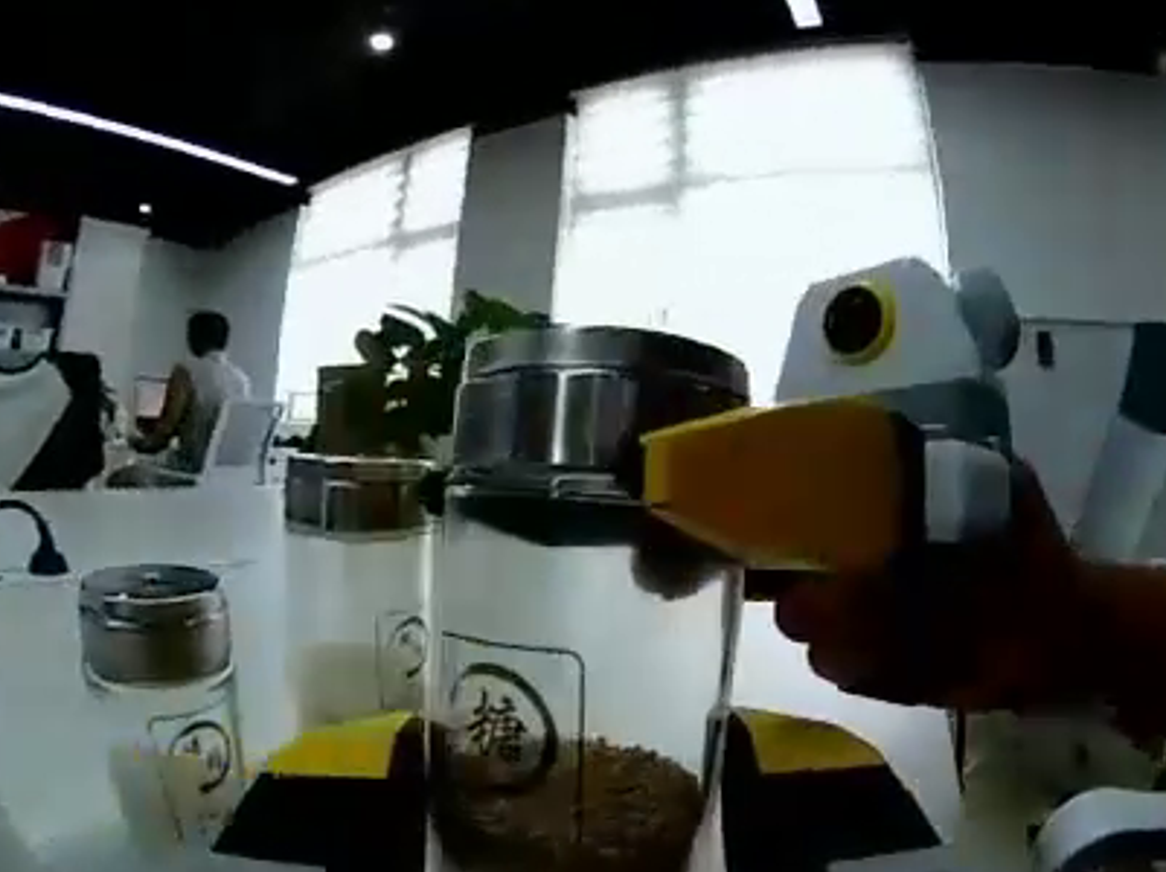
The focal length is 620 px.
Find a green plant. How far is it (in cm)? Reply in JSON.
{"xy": [414, 353], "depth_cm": 95.6}
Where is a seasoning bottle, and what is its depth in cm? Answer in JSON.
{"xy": [155, 620], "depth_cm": 12.0}
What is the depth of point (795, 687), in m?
0.322
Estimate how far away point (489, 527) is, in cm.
9.1
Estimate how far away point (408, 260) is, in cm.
336.8
